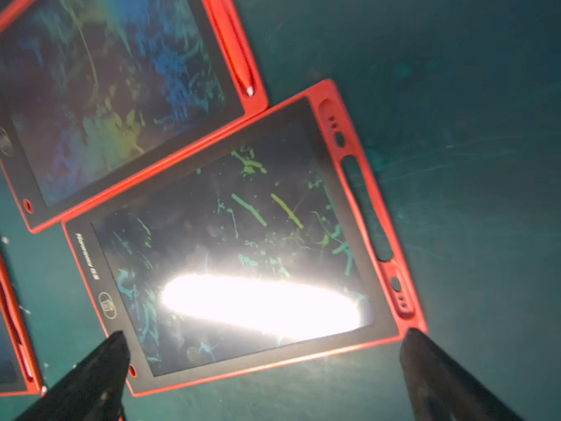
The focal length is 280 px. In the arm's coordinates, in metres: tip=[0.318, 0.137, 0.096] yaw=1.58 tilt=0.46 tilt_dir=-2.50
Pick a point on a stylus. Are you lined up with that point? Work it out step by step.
Stylus: at (221, 21)
Where the gripper would land: (297, 266)
Gap right in the picture ≈ -0.049 m
Gap up in the picture ≈ 0.140 m
Picture right, in the arm's axes = (cos(yaw), sin(yaw)) = (cos(1.58), sin(1.58)) = (-0.009, 1.000)
Picture up, in the arm's axes = (-sin(yaw), cos(yaw)) = (-1.000, -0.009)
Move = gap right × picture right + gap up × picture up = -0.049 × (-0.009, 1.000) + 0.140 × (-1.000, -0.009) = (-0.140, -0.050) m
Goal = tip + move = (0.318, 0.137) + (-0.140, -0.050) = (0.178, 0.087) m
Distance to move = √((-0.140)² + (-0.050)²) = 0.149 m
Lined up (within 0.02 m)? 0.149 ≥ 0.02, so no
